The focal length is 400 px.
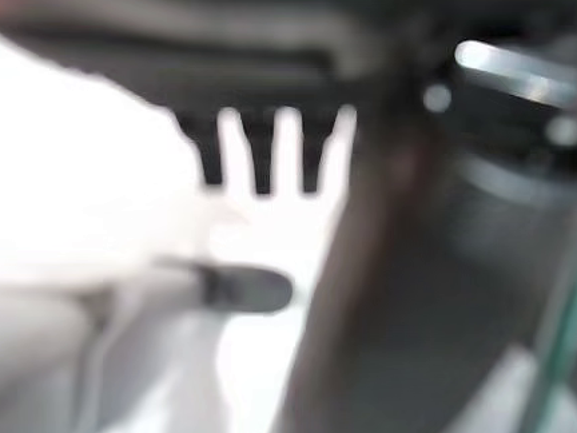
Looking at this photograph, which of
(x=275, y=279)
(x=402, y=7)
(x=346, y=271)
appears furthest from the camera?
(x=275, y=279)

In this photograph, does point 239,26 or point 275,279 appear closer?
point 239,26

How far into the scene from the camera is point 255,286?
0.517 metres

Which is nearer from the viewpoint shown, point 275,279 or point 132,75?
point 132,75

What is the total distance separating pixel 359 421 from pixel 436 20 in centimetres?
8.1

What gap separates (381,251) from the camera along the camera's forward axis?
6.4 cm

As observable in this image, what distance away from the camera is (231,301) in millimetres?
508

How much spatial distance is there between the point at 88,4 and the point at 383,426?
0.307 feet

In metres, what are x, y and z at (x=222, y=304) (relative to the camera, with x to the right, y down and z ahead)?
(-0.083, 0.111, 0.506)

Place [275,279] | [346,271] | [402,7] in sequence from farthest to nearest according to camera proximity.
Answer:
[275,279]
[346,271]
[402,7]

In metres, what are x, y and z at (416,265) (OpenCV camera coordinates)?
(0.020, 0.008, 0.062)

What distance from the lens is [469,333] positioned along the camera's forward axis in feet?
0.212

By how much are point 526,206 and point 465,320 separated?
0.072ft

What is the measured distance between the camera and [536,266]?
56mm

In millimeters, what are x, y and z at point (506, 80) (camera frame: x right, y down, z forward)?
(27, -17, 51)

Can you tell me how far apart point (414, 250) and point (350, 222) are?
12 millimetres

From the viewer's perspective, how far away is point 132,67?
62mm

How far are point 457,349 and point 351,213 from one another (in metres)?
0.029

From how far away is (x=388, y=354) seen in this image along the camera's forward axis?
0.075 m

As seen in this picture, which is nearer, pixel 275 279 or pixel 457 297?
pixel 457 297

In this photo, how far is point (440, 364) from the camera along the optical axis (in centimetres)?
7.0

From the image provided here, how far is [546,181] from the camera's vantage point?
0.163ft

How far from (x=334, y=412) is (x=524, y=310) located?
5.1 centimetres
